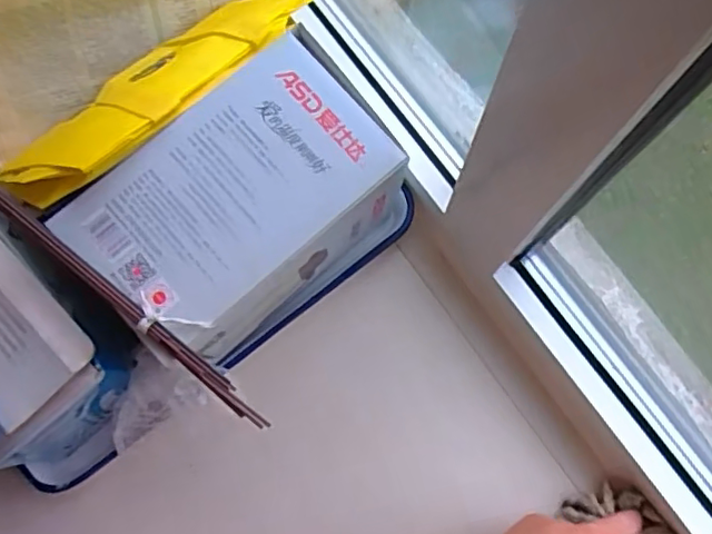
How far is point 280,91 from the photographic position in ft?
1.61

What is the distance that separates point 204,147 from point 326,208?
10.2 cm

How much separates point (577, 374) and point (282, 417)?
27.1 cm

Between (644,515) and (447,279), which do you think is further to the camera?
(447,279)

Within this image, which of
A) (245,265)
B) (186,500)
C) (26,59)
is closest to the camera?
(245,265)

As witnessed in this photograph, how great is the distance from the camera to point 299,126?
19.22 inches

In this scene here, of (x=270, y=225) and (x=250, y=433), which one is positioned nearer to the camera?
(x=270, y=225)

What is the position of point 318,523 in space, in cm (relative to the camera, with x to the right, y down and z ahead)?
(-3.4, 23.1, 59.1)

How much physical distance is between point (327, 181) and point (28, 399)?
0.872ft

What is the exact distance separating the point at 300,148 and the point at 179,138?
0.294ft

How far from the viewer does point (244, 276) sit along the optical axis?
18.41 inches

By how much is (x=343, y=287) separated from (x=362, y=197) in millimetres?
148

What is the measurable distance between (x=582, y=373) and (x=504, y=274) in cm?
11.5

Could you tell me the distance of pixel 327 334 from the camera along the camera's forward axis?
1.991ft

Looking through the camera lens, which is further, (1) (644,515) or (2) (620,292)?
(2) (620,292)

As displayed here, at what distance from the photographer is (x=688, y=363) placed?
2.088 feet

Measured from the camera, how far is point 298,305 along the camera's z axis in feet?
1.96

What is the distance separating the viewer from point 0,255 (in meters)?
0.50

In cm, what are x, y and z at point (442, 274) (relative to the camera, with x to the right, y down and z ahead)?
(8.7, 0.7, 65.9)

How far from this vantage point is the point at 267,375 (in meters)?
0.60

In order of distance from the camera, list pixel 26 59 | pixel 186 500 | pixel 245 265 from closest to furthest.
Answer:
pixel 245 265 < pixel 26 59 < pixel 186 500

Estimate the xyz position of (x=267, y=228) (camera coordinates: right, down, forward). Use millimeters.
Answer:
(-64, -28, 475)

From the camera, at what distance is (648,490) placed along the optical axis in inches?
22.57
